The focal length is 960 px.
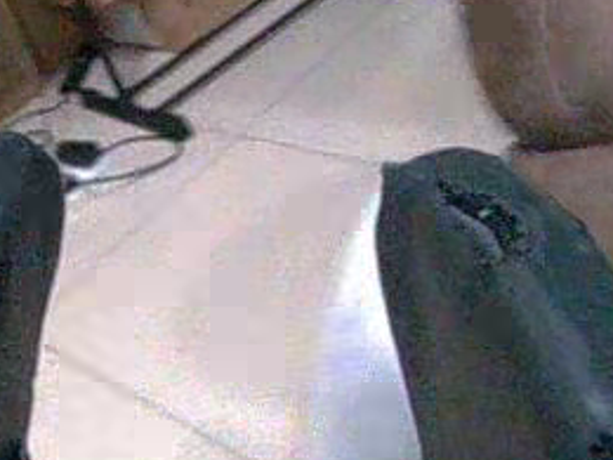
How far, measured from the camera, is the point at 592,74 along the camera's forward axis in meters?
0.849

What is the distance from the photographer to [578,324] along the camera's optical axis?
72mm

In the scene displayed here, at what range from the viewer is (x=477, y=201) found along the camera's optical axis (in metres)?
0.086

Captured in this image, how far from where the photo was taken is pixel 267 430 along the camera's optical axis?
49.41 inches

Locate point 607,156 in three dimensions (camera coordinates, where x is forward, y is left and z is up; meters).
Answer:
(0.873, -0.254, 0.065)

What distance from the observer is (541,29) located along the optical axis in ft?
2.710

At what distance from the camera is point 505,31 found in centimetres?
83.5

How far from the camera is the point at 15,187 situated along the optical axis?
0.080 metres

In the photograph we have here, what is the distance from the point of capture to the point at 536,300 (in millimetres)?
74

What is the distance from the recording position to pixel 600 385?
0.223 ft
